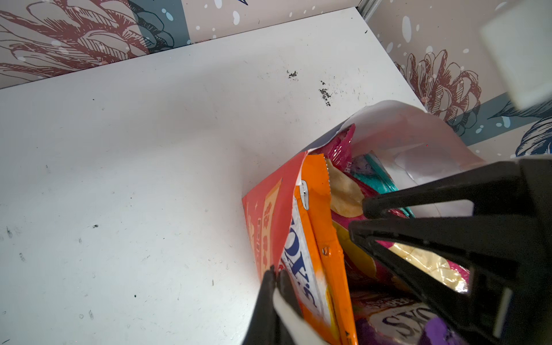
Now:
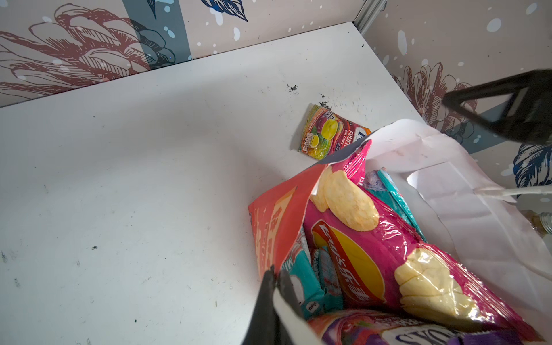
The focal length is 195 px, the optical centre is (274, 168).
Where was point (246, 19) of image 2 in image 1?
[245, 2]
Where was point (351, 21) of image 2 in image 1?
[355, 6]
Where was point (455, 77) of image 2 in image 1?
[460, 65]
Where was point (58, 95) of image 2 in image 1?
[58, 78]
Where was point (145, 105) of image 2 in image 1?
[144, 89]
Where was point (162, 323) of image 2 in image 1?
[160, 299]
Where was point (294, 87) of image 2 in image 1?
[294, 73]
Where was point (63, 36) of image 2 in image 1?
[61, 17]
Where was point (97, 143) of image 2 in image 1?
[97, 126]
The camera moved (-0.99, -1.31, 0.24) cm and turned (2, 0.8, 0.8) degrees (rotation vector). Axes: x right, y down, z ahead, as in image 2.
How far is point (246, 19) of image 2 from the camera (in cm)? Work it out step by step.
Match in image 1: (245, 2)
Lens distortion: small, but non-square pixels can throw off triangulation
Depth by eye ≈ 43.9 cm
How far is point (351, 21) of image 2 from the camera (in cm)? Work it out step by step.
Match in image 1: (355, 6)
Lens distortion: small, but non-square pixels can throw off triangulation
Depth by eye ≈ 64.5 cm
